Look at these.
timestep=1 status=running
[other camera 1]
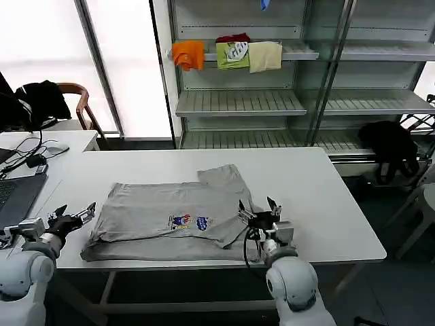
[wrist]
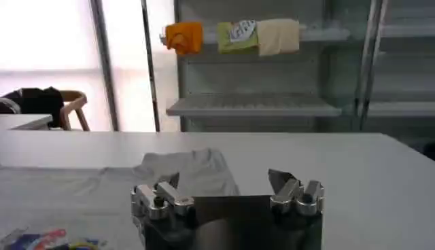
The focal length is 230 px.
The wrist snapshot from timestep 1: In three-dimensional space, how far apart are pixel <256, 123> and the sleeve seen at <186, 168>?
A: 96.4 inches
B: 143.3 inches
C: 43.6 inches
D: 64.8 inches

C

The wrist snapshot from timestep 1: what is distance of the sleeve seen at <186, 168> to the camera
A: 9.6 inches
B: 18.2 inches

B

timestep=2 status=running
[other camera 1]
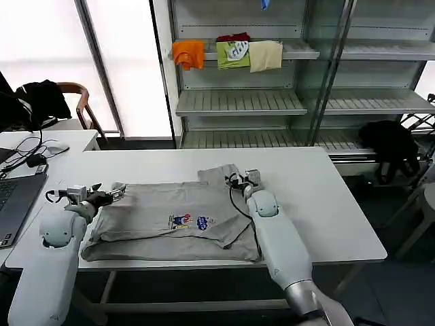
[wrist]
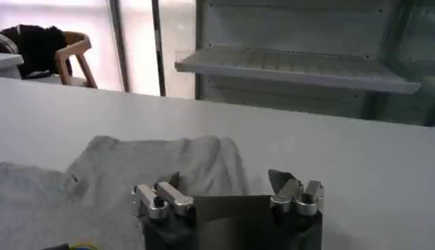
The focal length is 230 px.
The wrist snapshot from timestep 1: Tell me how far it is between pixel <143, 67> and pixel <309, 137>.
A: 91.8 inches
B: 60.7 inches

B

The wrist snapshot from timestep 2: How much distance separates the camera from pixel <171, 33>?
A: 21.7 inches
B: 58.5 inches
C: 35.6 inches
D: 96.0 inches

B

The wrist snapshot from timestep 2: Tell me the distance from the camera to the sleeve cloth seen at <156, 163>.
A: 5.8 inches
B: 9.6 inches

B

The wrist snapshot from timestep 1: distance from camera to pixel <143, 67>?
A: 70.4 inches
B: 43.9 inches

A

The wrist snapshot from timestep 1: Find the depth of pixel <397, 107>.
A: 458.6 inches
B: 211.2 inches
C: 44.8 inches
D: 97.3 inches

C

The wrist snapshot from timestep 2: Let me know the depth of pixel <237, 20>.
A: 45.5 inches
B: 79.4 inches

A

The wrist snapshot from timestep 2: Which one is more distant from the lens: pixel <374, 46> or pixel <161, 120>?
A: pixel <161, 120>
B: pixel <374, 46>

B

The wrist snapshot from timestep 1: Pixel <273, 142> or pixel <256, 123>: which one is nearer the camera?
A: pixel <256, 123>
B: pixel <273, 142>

B

